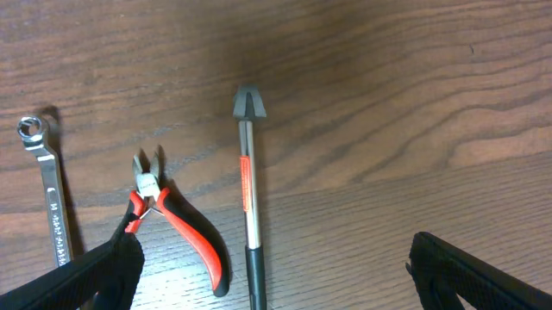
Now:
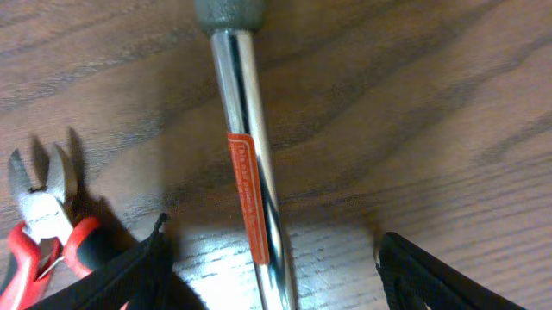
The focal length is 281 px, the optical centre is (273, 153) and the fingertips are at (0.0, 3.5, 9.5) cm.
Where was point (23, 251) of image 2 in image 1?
[136, 202]
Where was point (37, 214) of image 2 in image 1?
[144, 184]
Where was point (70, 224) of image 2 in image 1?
[159, 189]
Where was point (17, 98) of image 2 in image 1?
[138, 136]
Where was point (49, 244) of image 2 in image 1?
[148, 199]
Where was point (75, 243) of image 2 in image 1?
[161, 198]
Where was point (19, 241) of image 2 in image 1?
[134, 196]
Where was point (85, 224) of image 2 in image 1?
[166, 190]
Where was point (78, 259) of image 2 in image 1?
[163, 206]
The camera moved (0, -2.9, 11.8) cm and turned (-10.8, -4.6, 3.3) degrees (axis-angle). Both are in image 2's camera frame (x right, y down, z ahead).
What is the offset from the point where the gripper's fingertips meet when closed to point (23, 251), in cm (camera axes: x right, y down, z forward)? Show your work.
Match in image 1: (136, 202)
Lens distortion: small
With the camera's turn undone = (136, 202) rotated by (10.8, 4.6, -3.3) degrees = (166, 155)
Parallax in x = 166 − 23 = 143 px
Pixels from centre = 166 − 273 = -107 px
Depth = (focal length × move right − pixels from centre × move ahead) / parallax = (281 × 0 − (-107) × 11.8) / 143 = (0 − (-1262.6)) / 143 = 1262.6 / 143 = 8.8 cm
Right of the camera = (x − centre x) × depth / focal length = (23 − 273) × 8.8 / 281 = -7.8 cm
Down from the camera = (y − centre y) × depth / focal length = (251 − 153) × 8.8 / 281 = 3.1 cm
From the fingertips = (right, down, depth) − fingertips = (-7.8, 3.1, 8.8) − (0.0, 3.5, 9.5) = (-7.8, -0.4, -0.7) cm
If I closed now, would that point be between the fingertips? no
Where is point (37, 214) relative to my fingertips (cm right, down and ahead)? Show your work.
Match in image 1: (144, 184)
Lens distortion: small
With the camera's turn undone = (144, 184) rotated by (10.8, 4.6, -3.3) degrees = (171, 137)
Parallax in x = 171 − 37 = 134 px
Pixels from centre = 171 − 273 = -102 px
Depth = (focal length × move right − pixels from centre × move ahead) / parallax = (281 × 0 − (-102) × 11.8) / 134 = (0 − (-1203.6)) / 134 = 1203.6 / 134 = 9.0 cm
Right of the camera = (x − centre x) × depth / focal length = (37 − 273) × 9.0 / 281 = -7.6 cm
Down from the camera = (y − centre y) × depth / focal length = (214 − 153) × 9.0 / 281 = 2.0 cm
From the fingertips = (right, down, depth) − fingertips = (-7.6, 2.0, 9.0) − (0.0, 3.5, 9.5) = (-7.6, -1.5, -0.5) cm
If I closed now, would that point be between the fingertips? no
